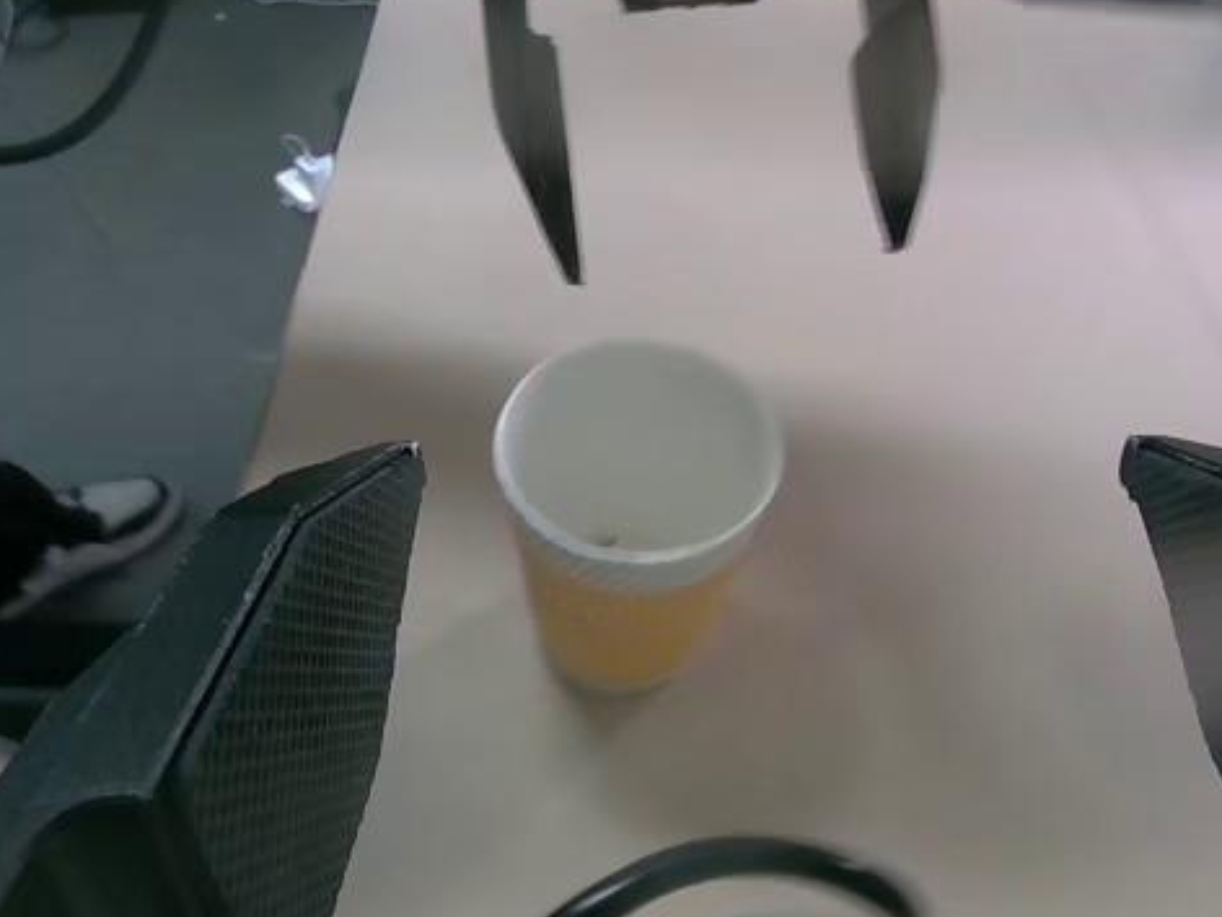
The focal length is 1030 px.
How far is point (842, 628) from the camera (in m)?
0.323
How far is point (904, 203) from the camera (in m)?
0.229
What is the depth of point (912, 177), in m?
0.226
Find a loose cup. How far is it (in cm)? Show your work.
Position in the image: (633, 506)
Edge pixels: (609, 342), (690, 656)
Apparent size = √((690 - 609)² + (656 - 342)²) = 324 px
Physical size ≈ 9.5 cm
Depth = focal length × physical size / apparent size = 1030 × 9.5 / 324 = 30.2 cm
